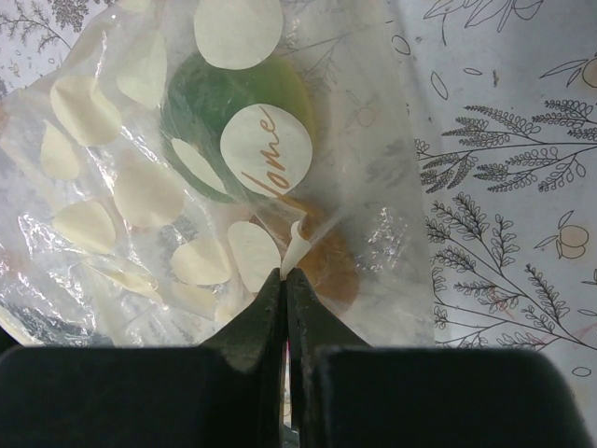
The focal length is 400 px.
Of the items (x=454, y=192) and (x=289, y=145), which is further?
(x=454, y=192)

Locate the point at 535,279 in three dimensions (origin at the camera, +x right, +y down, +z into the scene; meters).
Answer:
(0.098, 0.023, 0.168)

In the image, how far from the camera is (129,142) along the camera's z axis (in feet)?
0.514

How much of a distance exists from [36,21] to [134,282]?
10.70 inches

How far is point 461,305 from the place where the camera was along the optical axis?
18.7 centimetres

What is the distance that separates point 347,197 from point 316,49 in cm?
6.5

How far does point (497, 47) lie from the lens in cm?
15.8

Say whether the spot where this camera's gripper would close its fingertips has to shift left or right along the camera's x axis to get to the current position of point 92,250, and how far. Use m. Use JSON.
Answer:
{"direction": "left", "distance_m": 0.084}

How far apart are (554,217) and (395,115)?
0.251 ft

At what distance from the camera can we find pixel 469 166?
17.2 centimetres

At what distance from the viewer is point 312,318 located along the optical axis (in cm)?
9.5

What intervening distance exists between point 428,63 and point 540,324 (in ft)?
0.395

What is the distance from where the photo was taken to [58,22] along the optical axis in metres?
0.300

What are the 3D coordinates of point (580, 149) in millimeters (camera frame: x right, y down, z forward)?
(105, -28, 151)

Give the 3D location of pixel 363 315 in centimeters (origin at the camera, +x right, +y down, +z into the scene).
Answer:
(3.1, 4.4, 19.7)

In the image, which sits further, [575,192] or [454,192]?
[454,192]

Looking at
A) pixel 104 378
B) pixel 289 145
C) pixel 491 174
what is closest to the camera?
pixel 104 378

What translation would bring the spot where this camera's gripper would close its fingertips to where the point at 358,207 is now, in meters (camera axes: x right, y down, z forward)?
(0.030, -0.027, 0.031)

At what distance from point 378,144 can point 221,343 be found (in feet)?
0.414

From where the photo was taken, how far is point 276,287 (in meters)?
0.122

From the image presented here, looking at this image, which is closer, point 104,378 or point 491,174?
point 104,378

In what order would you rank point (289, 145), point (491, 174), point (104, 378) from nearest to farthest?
point (104, 378) → point (289, 145) → point (491, 174)

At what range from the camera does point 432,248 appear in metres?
0.188

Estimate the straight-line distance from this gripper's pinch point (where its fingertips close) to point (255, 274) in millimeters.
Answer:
12

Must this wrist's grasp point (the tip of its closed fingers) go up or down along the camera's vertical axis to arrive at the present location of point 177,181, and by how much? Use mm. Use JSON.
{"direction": "up", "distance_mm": 37}

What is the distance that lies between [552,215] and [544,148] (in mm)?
26

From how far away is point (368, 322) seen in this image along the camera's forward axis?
20.0cm
